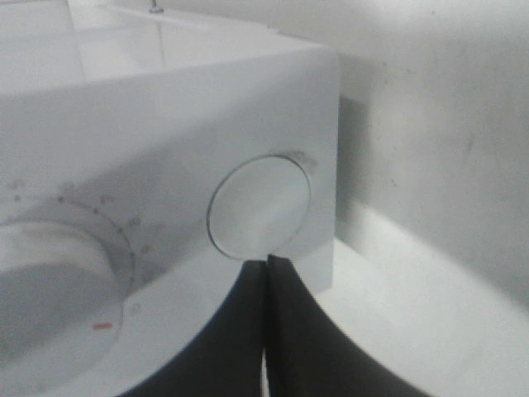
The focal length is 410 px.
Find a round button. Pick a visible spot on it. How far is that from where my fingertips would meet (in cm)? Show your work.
Where the fingertips would meet: at (264, 289), depth ~ 12.0 cm
Round button: at (259, 207), depth ~ 13.0 cm
Forward = object depth - fingertip depth = 13.0 - 12.0 = 1.0 cm
Right of the fingertips ~ -0.2 cm
Down from the fingertips ~ -2.3 cm
Distance = sqrt(forward**2 + right**2 + down**2) = sqrt(1.0**2 + (-0.2)**2 + (-2.3)**2) = 2.5 cm
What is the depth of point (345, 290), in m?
0.19
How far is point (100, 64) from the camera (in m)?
0.11
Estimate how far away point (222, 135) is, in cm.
11.5
